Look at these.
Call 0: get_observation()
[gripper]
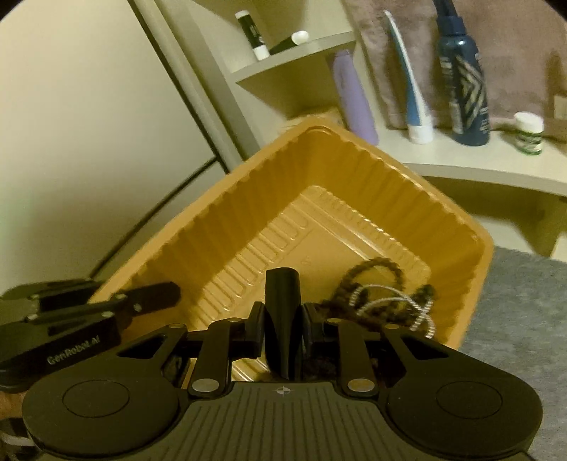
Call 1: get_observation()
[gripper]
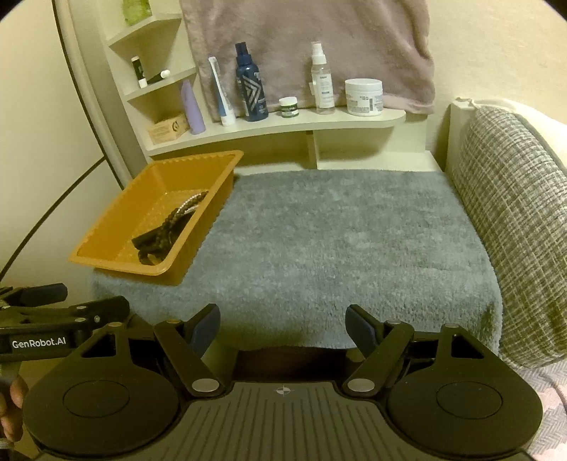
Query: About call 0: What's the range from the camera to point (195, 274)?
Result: about 20.0 cm
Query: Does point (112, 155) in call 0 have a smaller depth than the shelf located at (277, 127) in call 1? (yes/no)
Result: yes
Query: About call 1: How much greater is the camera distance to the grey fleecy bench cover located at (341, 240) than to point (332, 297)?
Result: about 5.6 cm
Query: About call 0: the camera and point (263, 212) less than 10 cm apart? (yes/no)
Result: no
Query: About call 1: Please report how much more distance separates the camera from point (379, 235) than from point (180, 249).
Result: about 4.4 cm
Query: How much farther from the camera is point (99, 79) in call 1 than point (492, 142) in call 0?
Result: 24.9 cm
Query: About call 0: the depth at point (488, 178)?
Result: about 17.0 cm
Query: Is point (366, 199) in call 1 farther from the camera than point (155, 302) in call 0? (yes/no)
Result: yes
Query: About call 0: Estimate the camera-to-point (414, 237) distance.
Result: about 23.1 cm
